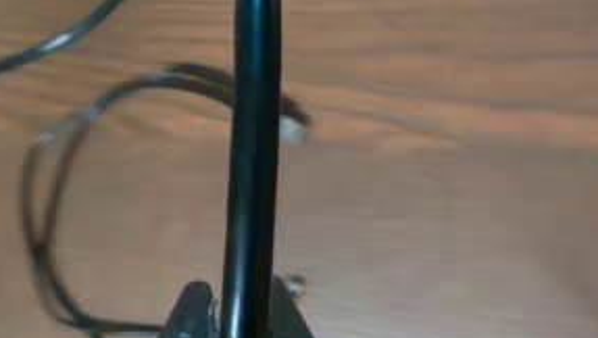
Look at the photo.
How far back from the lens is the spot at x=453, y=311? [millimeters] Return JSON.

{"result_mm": 354}

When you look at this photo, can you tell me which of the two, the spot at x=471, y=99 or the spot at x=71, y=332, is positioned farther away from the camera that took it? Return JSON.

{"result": "spot at x=71, y=332"}

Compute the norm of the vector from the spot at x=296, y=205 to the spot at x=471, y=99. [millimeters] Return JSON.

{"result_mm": 110}

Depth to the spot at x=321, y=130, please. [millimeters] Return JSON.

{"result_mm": 388}

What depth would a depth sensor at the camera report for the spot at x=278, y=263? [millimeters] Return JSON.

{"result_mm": 385}

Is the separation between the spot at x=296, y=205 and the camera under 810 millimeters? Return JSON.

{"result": true}

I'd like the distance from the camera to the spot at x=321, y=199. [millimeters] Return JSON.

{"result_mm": 383}

